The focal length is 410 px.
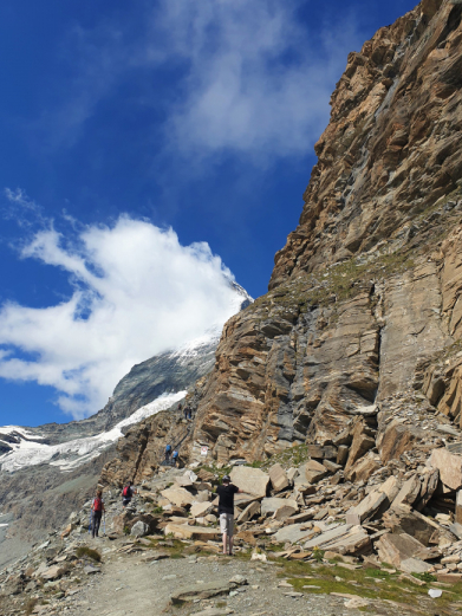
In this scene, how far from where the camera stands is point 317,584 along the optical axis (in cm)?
895

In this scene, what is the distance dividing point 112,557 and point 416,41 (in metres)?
57.3

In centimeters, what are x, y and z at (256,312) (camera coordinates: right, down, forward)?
(238, 45, 3731)

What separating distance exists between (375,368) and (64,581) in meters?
19.9

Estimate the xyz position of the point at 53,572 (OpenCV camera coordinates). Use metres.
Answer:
(-5.51, 8.23, 12.50)

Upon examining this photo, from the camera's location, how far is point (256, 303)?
39.1 metres

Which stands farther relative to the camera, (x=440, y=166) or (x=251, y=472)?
(x=440, y=166)

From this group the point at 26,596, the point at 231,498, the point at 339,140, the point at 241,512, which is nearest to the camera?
the point at 26,596

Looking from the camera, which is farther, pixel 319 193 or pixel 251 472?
pixel 319 193

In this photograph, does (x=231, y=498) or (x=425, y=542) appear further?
(x=231, y=498)

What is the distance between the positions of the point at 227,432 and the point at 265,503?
13.9m

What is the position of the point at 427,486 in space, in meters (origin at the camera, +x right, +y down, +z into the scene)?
(6.06, 5.52, 12.70)

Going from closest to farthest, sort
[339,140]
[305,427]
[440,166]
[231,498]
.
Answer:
[231,498] → [305,427] → [440,166] → [339,140]

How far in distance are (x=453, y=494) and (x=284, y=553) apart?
5436 mm

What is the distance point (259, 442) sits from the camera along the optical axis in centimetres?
2957

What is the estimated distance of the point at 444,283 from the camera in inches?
931

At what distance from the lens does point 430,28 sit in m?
42.8

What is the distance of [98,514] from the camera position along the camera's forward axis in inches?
760

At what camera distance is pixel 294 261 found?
188 ft

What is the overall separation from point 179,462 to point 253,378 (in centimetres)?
1046

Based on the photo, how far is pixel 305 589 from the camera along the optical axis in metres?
8.58

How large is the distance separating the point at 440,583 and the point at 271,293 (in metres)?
33.1

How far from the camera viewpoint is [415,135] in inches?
1540
